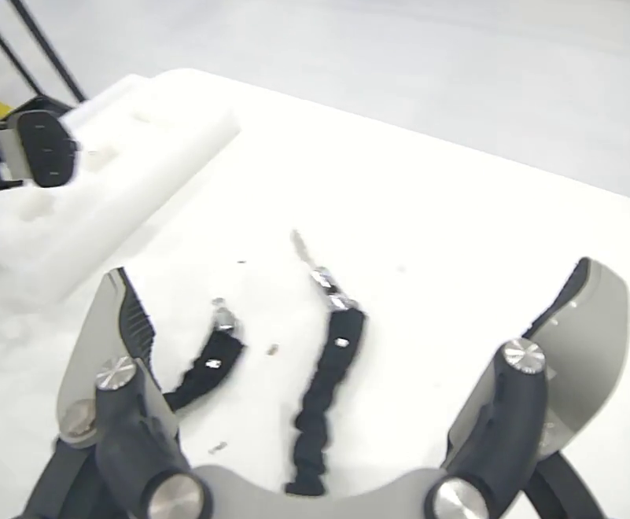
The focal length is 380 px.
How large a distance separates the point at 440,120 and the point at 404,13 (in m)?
0.918

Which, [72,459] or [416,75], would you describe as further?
[416,75]

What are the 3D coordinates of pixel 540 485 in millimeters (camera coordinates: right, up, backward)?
(49, -50, -79)

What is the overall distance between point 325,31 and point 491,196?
192.3 cm

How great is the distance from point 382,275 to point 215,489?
290 millimetres

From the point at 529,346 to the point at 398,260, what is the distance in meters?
0.272

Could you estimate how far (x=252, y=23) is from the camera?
210.5 cm

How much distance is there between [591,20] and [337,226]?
2050 mm

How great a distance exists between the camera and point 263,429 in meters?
0.282

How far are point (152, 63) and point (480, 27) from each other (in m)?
1.690

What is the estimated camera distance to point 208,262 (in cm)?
38.0

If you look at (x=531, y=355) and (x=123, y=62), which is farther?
(x=123, y=62)

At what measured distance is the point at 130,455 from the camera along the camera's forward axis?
0.069 metres

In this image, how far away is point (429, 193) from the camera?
0.388 metres

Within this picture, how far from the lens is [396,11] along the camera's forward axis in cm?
191.7

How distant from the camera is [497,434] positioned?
0.065 m

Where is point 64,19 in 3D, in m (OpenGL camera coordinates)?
(-1.833, 1.743, -2.623)

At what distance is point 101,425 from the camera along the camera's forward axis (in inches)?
3.01

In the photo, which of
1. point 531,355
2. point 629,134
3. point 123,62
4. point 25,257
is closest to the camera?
point 531,355

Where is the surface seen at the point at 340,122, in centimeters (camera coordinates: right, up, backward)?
(2.6, 17.4, -47.3)

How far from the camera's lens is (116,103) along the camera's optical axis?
1.633ft

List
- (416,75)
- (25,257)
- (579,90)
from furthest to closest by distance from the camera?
(416,75)
(579,90)
(25,257)

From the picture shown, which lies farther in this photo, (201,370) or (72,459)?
(201,370)
